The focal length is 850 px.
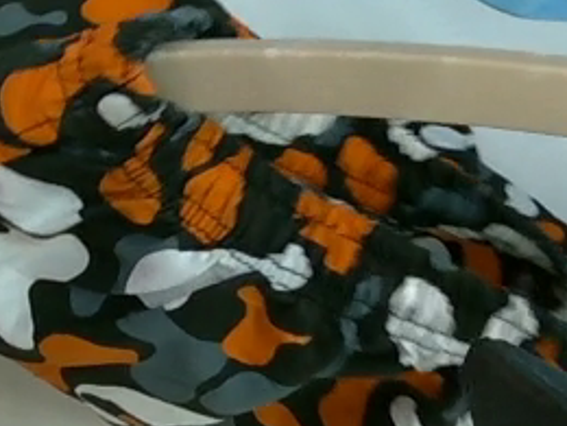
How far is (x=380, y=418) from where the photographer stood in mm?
246

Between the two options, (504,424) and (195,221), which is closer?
(504,424)

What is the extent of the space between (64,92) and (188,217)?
4.1cm

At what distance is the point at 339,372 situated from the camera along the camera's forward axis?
0.707 feet

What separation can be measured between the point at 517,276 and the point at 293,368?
61mm

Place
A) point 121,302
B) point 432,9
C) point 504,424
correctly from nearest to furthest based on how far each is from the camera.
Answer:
point 504,424 → point 121,302 → point 432,9

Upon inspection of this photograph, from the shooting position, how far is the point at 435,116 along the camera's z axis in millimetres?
176

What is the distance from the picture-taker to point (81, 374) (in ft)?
0.792

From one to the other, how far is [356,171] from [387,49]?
5.4 centimetres

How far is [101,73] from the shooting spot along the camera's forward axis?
0.187 meters

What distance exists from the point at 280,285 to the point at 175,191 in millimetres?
34

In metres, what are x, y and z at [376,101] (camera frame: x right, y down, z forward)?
(0.019, -0.022, 0.176)

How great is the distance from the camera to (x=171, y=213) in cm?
20.3

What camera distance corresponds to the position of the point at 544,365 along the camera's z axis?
131mm

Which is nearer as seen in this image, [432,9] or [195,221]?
[195,221]

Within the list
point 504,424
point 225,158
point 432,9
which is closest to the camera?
point 504,424

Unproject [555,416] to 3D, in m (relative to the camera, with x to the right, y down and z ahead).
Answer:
(0.036, 0.027, 0.114)

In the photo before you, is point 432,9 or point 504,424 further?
point 432,9

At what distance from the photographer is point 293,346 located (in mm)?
210

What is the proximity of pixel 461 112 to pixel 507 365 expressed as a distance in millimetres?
59

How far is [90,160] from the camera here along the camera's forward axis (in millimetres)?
198

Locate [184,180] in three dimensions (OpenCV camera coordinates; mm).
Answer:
(-23, -8, 200)

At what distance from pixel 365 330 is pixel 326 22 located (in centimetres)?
34.6
